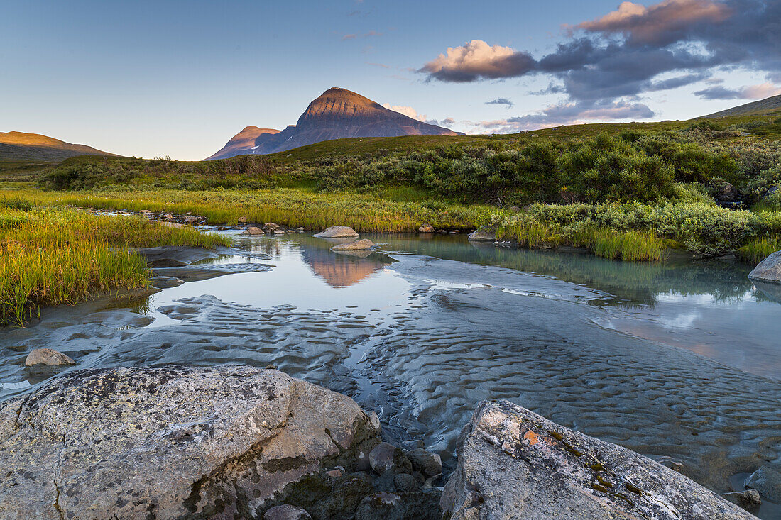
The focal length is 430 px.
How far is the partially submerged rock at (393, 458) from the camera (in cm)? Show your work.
Edge pixels: (369, 462), (411, 462)
Real size ≈ 32.0 cm
Apparent size = 411 − 369 = 42 px
Depth = focal length × real size / apparent size = 430 × 32.0 / 42 = 327.6 cm
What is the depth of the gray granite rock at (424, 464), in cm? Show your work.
Edge pixels: (407, 457), (440, 458)
Real size ≈ 25.7 cm
Apparent size = √((440 − 407)² + (458 − 457)²) = 33 px
Depth = focal length × real size / apparent size = 430 × 25.7 / 33 = 334.9 cm
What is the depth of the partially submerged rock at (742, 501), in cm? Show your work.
Edge pixels: (722, 493), (757, 513)
Real size ≈ 27.9 cm
Apparent size = √((757 − 722)² + (513 − 493)²) = 40 px
Depth = focal length × real size / apparent size = 430 × 27.9 / 40 = 299.9 cm
